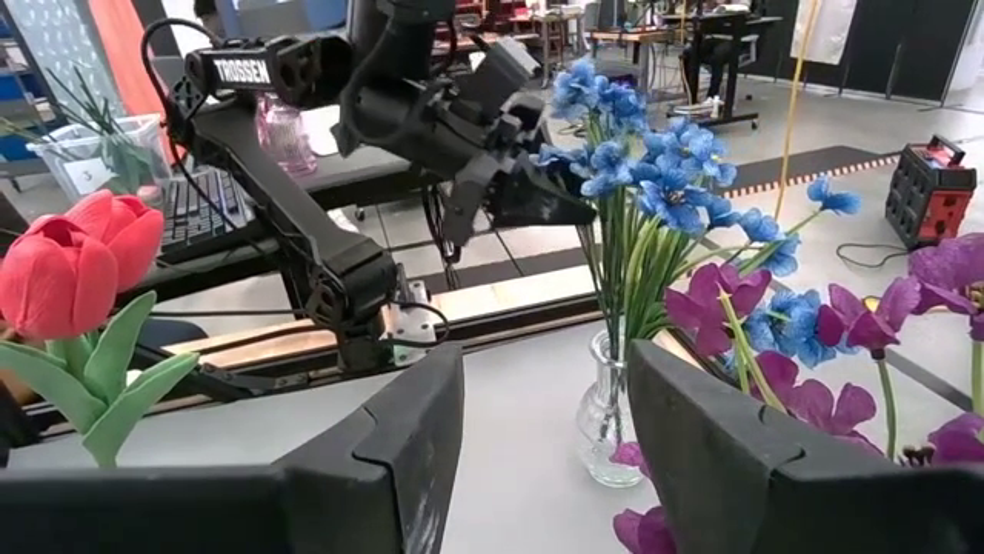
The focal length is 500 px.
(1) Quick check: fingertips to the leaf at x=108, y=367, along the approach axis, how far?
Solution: 9.8 centimetres
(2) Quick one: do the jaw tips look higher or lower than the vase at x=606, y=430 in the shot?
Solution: higher
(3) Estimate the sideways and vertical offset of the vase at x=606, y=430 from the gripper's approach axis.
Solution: right: 7.8 centimetres; down: 20.3 centimetres
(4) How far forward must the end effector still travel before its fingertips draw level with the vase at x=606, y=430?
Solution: 24.3 centimetres
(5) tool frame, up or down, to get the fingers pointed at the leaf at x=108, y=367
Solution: down
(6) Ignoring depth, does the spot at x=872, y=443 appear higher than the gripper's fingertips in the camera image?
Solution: no
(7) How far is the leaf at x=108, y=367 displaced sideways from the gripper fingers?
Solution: left: 18.7 centimetres
